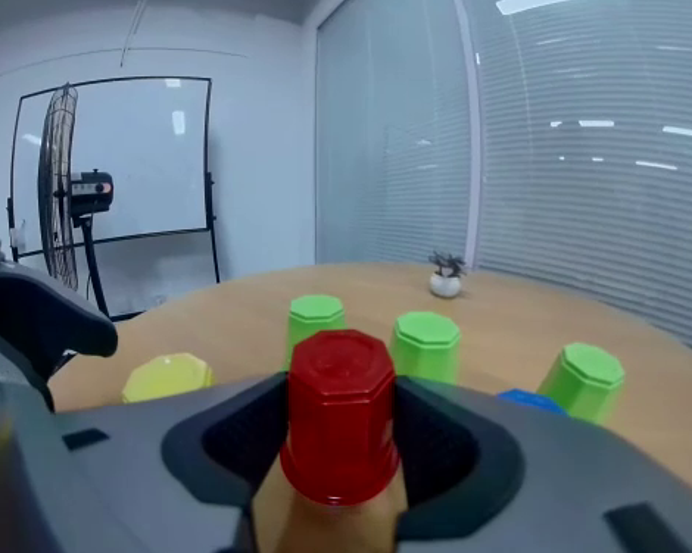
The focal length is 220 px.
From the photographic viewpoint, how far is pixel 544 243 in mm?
518

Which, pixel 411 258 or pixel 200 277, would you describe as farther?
pixel 200 277

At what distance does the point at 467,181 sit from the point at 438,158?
0.508 ft

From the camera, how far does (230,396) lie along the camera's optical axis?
7.9cm

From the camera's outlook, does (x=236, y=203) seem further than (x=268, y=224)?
No

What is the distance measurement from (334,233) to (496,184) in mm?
942

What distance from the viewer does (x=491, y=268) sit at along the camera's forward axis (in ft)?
2.187

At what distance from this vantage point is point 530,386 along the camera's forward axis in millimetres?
181

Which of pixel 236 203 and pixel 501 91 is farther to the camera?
pixel 236 203

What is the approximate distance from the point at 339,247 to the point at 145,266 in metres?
1.236

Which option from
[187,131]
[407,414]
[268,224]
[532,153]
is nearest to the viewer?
[407,414]

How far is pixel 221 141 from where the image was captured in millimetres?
1205

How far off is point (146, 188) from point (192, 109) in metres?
0.507

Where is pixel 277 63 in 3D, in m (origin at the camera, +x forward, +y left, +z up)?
(1.214, 0.507, 1.580)

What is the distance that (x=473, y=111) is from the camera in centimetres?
57.3

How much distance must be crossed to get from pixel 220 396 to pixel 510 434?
10.2cm

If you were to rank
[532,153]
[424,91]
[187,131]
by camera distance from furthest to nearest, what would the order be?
1. [187,131]
2. [424,91]
3. [532,153]

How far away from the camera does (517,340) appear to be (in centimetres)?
26.5

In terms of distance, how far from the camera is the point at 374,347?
116mm

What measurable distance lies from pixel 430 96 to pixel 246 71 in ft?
4.486

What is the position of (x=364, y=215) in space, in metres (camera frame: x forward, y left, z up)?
(1.125, -0.096, 0.317)

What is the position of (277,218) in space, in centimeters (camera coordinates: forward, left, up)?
(148.3, 47.9, 40.5)

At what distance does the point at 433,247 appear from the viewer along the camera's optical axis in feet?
2.734
